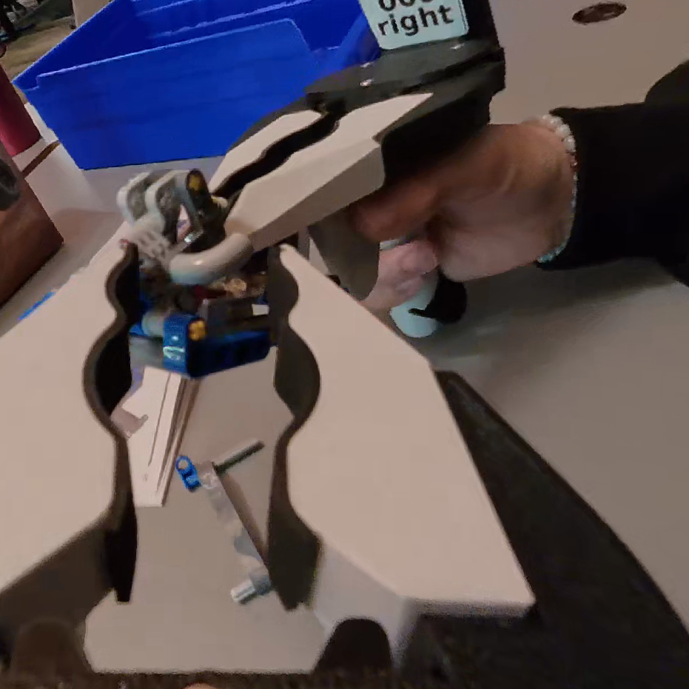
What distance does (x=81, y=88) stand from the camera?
18.06 inches

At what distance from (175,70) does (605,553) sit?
448 mm

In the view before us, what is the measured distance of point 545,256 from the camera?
291 millimetres

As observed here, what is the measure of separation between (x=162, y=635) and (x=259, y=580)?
0.145 feet

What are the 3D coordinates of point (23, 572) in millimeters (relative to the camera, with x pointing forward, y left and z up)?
(60, 35, -25)

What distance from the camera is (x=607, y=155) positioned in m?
0.27

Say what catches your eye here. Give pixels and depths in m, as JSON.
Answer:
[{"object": "partly built lego model", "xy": [211, 338], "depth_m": 0.140}]

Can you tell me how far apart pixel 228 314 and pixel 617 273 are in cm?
22.6

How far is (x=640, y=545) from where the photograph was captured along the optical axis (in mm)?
229

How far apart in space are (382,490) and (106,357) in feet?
0.16

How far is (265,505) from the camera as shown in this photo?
0.26 meters

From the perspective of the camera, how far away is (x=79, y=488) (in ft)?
0.23

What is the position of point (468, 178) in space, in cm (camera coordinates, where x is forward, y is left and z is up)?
(22.4, -4.0, 6.0)

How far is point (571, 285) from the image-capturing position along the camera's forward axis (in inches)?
12.45

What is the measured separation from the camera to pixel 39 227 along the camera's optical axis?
425 mm
